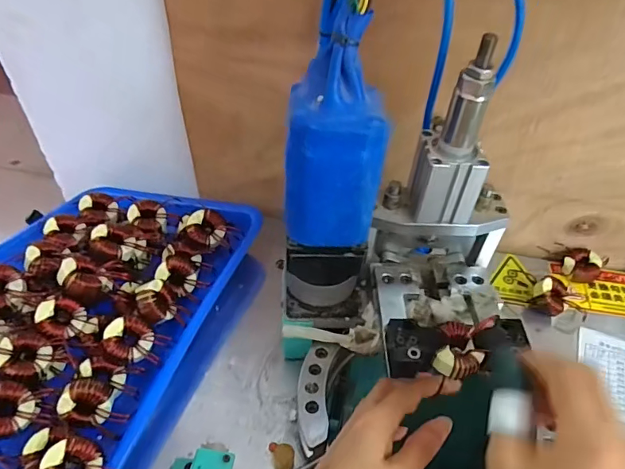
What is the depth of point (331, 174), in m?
0.287
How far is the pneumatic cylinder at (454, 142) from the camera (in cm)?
33.4
